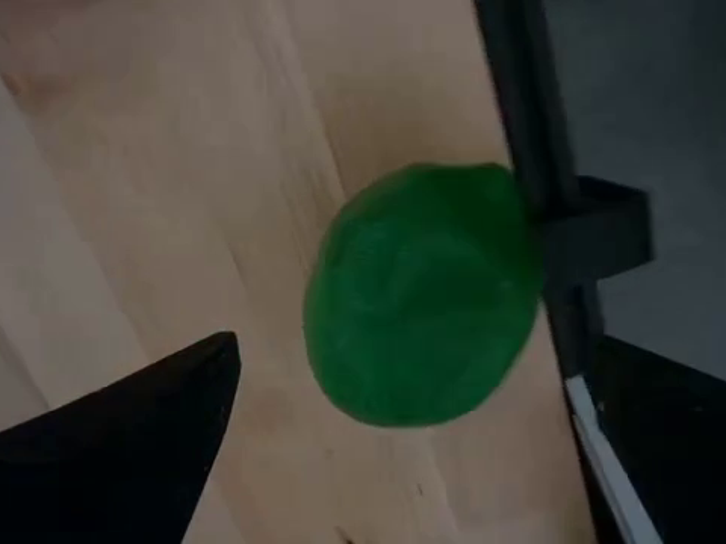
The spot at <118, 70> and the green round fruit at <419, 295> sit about 12.2 cm from each other.
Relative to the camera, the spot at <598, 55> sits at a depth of 16.2 cm.
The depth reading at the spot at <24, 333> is 18.7 cm.
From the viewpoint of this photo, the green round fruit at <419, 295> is 12.4 cm away.
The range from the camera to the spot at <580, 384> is 19.1 cm.
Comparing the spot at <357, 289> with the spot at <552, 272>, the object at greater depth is the spot at <552, 272>.
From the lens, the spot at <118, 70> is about 15.9 cm away.
